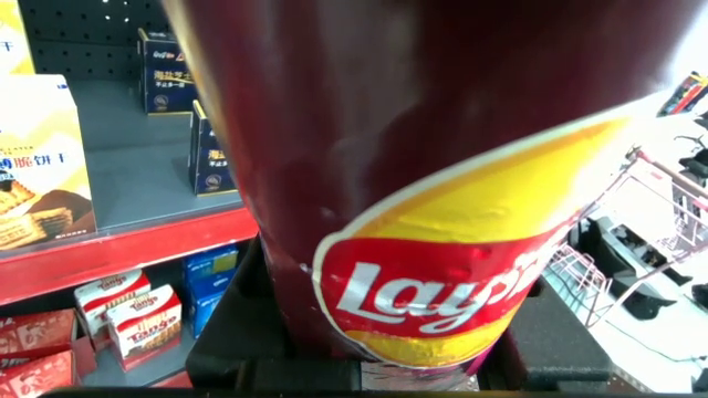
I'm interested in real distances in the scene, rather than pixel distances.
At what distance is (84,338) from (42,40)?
412 millimetres

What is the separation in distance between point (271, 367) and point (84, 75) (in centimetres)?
57.9

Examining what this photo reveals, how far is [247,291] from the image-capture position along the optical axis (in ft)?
0.284

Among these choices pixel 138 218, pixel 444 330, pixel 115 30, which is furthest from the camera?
pixel 115 30

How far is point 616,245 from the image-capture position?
6.017 feet

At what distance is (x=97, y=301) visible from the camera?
1.778 ft

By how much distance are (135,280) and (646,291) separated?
2041 mm

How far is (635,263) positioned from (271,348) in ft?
7.268

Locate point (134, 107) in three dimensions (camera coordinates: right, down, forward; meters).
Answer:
(-0.288, -0.123, 0.485)

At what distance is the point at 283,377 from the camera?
6.9cm

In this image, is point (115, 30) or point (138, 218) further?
point (115, 30)

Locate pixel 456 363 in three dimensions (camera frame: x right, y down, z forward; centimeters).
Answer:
(2.1, 3.2, 7.2)

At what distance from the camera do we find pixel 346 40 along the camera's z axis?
3.4 cm

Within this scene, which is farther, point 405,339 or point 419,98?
point 405,339

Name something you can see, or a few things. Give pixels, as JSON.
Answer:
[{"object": "wire cart", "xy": [639, 281]}]

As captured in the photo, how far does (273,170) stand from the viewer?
1.85 inches

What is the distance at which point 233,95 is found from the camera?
1.68 inches

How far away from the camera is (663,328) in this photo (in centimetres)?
174.5
